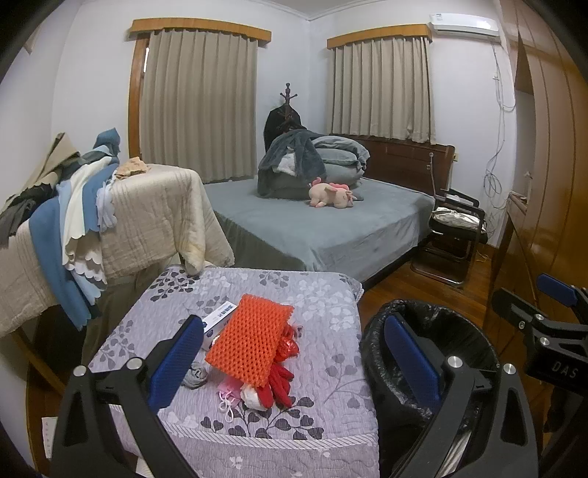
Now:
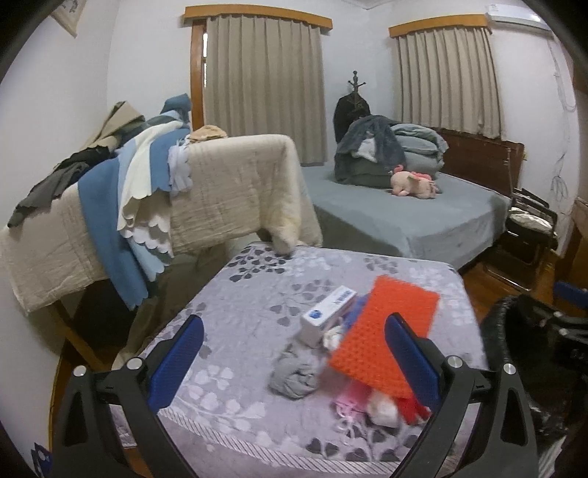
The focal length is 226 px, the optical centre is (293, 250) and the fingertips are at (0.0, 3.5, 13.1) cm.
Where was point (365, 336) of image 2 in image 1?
[228, 341]
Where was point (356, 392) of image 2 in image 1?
[231, 382]
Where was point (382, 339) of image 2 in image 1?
[241, 343]
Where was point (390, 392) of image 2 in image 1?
[246, 382]
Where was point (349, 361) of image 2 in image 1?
[216, 358]
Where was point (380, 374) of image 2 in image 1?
[239, 368]
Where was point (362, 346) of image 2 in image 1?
[226, 348]
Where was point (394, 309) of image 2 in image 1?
[251, 320]
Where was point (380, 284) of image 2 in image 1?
[244, 301]
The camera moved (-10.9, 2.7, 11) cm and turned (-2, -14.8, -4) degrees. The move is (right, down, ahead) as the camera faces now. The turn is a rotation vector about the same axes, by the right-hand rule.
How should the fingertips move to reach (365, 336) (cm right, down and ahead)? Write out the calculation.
Match in image 1: (228, 341)
Lens distortion: too large to triangulate
Depth ≈ 24.1 cm
Right of the camera ≈ 8.4 cm
Down from the camera ≈ 10.0 cm
From the fingertips = (right, down, depth) - fingertips = (8.4, 10.0, 24.1) - (0.0, 3.5, 13.1) = (8.4, 6.5, 11.0) cm
Between the fingers? no
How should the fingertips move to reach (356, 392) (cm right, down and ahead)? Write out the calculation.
Match in image 1: (231, 382)
Lens distortion: too large to triangulate
Depth ≈ 23.4 cm
Right of the camera ≈ 7.8 cm
Down from the camera ≈ 17.7 cm
From the fingertips = (right, down, depth) - fingertips = (7.8, 17.7, 23.4) - (0.0, 3.5, 13.1) = (7.8, 14.2, 10.3) cm
Between the fingers? no
